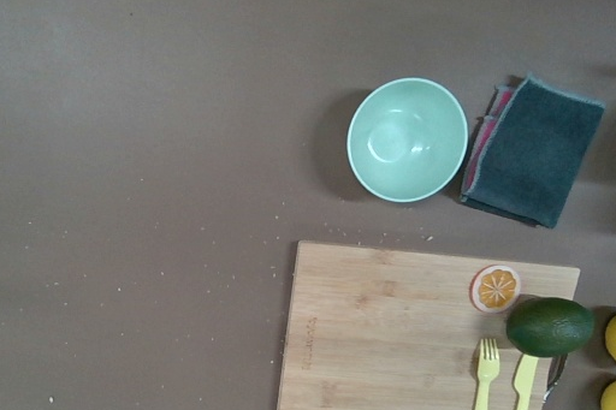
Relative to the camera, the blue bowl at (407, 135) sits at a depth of 49.3 centimetres.
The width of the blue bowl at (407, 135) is 11.5 centimetres.
